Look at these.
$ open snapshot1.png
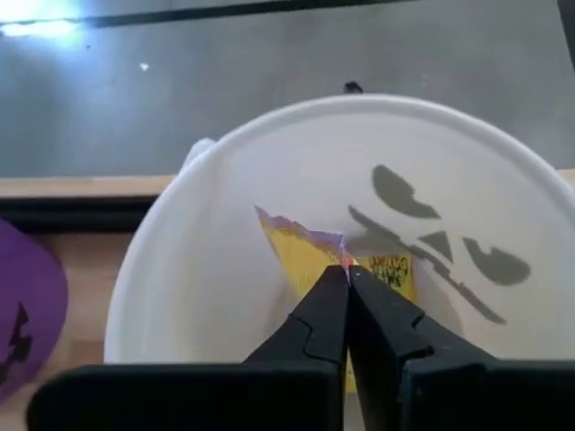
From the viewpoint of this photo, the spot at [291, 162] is 15.5 centimeters away.
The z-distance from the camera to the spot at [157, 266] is 13.3 centimeters.
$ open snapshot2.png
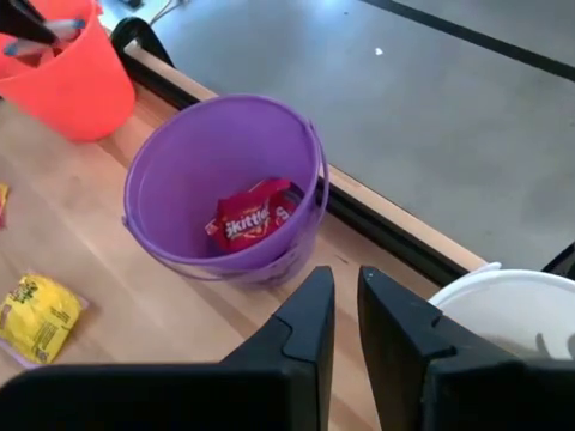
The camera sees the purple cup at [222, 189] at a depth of 38.4 centimeters.
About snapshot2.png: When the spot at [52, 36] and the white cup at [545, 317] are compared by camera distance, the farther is the spot at [52, 36].
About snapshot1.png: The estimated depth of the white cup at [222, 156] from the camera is 14.0 centimeters.
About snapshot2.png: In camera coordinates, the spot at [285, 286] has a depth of 35.6 centimeters.
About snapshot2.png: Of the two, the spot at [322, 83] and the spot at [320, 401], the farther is the spot at [322, 83].
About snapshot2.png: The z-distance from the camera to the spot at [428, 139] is 141.1 centimeters.
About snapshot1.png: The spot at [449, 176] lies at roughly 14.7 centimeters from the camera.
